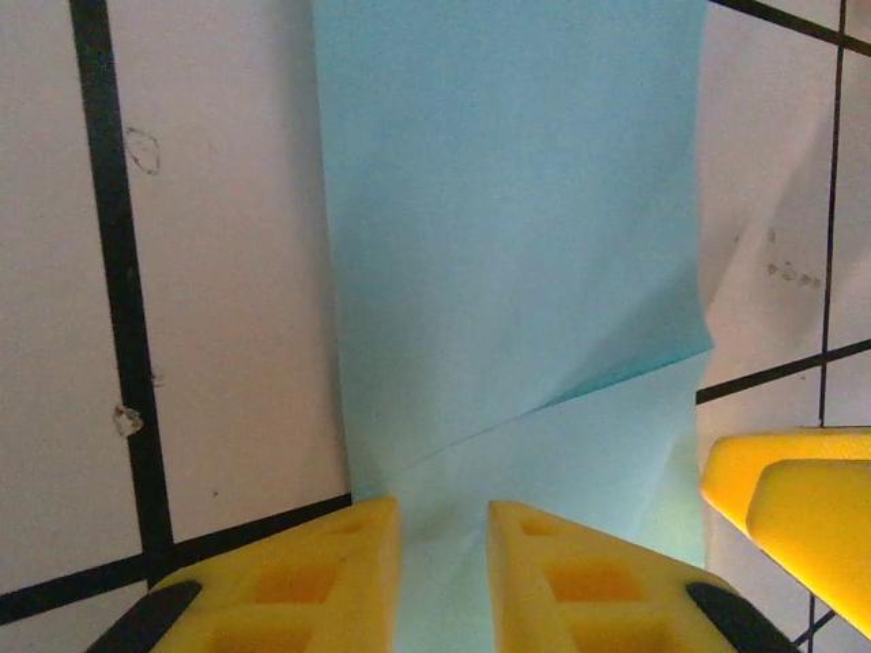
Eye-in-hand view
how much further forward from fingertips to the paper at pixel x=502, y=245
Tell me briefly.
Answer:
About 3.0 cm, forward only.
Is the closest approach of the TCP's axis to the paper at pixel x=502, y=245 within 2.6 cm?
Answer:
Nope
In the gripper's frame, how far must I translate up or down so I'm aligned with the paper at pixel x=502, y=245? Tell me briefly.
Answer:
Go 4.1 cm up.
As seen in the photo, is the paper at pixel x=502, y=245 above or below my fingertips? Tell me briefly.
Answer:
The paper at pixel x=502, y=245 appears above the fingertips in the photo.
